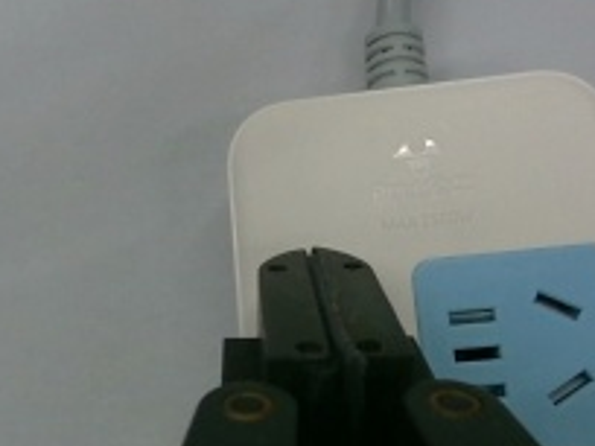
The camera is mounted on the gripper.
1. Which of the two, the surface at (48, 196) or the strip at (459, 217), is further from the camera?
The surface at (48, 196)
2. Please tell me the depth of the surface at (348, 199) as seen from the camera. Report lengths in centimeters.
11.8 cm
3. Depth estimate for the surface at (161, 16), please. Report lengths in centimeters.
16.2 cm
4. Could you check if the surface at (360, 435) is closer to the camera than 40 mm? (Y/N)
N
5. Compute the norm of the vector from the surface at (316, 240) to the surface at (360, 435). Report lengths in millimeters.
47 mm
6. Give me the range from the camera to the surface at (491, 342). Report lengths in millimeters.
110 mm
